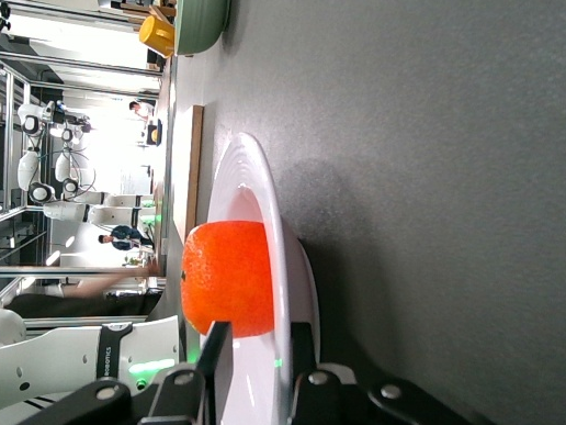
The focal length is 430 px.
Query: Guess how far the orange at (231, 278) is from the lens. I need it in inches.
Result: 8.0 inches
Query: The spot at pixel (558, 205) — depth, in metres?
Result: 0.092 metres
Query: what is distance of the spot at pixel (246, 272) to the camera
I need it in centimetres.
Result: 20.3 centimetres
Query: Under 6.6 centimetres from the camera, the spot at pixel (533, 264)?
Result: no
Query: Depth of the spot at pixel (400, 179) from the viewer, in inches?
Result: 5.8 inches
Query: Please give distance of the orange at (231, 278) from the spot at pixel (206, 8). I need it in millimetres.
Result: 383 millimetres
